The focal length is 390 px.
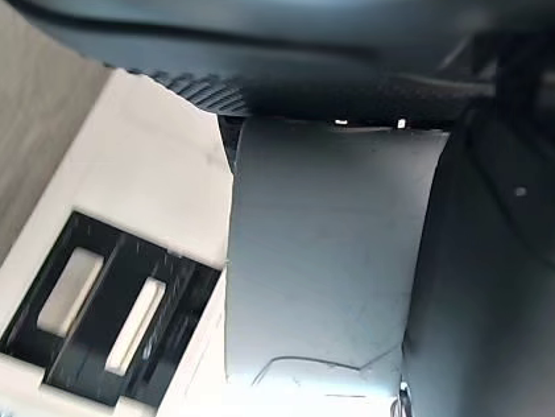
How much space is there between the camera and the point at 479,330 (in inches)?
1.91

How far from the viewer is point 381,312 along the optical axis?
0.247ft

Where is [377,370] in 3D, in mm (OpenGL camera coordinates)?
(21, -33, -77)

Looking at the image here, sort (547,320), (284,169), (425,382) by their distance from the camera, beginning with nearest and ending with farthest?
(547,320) → (425,382) → (284,169)

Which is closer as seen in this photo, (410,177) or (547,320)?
(547,320)

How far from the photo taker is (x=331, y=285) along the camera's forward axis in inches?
3.00

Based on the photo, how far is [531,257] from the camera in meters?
0.040

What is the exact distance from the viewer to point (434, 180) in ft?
0.207

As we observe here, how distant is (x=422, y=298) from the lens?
0.063 metres

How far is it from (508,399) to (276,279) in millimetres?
46

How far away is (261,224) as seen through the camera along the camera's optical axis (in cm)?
8.0

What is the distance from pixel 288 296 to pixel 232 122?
49 millimetres

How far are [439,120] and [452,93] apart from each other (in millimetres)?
27

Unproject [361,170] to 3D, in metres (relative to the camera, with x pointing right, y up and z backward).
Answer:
(0.017, 0.008, -0.078)

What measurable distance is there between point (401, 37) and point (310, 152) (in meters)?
0.039

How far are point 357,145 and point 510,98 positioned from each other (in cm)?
3.9

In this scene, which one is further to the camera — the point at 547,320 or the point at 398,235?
the point at 398,235

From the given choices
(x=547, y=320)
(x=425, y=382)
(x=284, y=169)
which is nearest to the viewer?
(x=547, y=320)

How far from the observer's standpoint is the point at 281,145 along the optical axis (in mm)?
84

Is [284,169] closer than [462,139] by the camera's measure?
No

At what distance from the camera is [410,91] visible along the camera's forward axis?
6.1 cm

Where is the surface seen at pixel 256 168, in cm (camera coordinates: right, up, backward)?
(-0.4, 0.8, -8.3)
